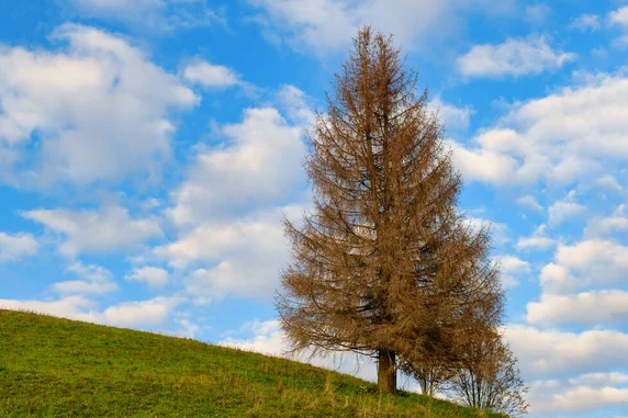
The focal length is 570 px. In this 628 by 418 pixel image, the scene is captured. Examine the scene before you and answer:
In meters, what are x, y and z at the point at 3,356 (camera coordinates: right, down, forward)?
(-10.60, 5.03, 19.47)

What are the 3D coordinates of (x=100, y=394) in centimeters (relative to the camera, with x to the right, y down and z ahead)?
(-546, 474, 1459)

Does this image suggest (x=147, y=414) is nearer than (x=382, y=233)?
Yes

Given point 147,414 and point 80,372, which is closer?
point 147,414

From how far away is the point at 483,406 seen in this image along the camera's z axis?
30.2 meters

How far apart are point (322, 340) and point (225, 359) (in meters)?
5.66

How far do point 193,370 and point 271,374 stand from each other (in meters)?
2.78

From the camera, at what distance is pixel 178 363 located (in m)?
21.0

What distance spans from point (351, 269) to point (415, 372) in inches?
174

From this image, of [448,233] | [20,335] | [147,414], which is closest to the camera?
[147,414]

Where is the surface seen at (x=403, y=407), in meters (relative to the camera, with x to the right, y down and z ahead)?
(2.64, 5.86, 16.93)

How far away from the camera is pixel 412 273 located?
715 inches

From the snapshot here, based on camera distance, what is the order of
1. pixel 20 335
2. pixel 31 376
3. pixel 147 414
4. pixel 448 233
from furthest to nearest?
1. pixel 20 335
2. pixel 448 233
3. pixel 31 376
4. pixel 147 414

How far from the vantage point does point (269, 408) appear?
14134mm

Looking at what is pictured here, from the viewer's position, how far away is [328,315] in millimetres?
18768

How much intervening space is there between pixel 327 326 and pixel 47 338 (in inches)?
474

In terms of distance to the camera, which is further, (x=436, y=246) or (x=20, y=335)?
(x=20, y=335)

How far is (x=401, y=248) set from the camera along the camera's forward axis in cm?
1834

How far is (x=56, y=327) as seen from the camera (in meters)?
25.4

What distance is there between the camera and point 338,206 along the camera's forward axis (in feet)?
64.9

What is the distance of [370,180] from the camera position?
20255 millimetres

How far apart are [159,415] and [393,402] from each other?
25.4 feet

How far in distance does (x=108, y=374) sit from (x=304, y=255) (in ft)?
23.8
